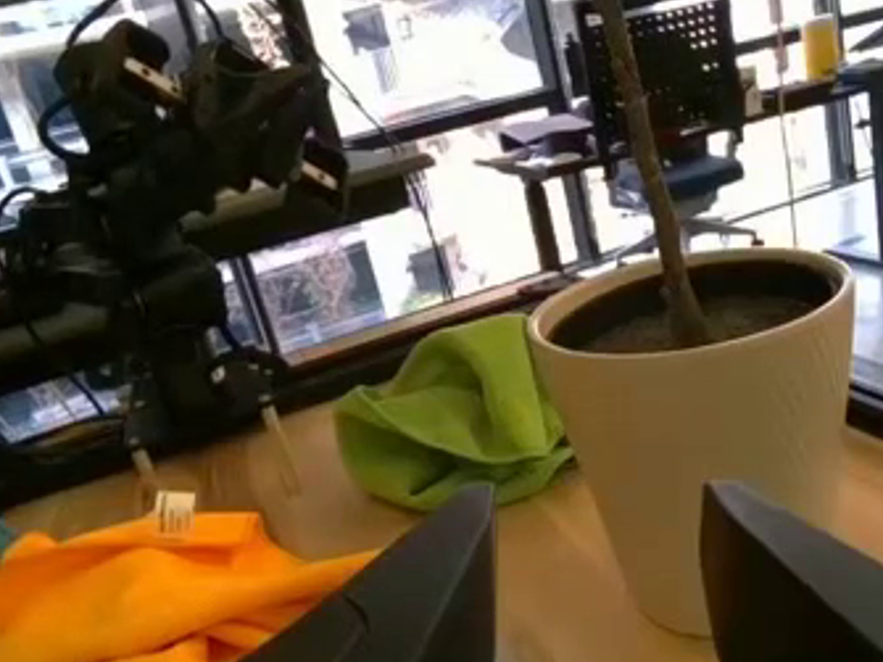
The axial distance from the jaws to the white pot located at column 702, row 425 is 192 millimeters.
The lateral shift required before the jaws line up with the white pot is 56 millimeters to the right.
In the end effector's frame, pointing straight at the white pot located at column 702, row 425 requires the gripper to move down.
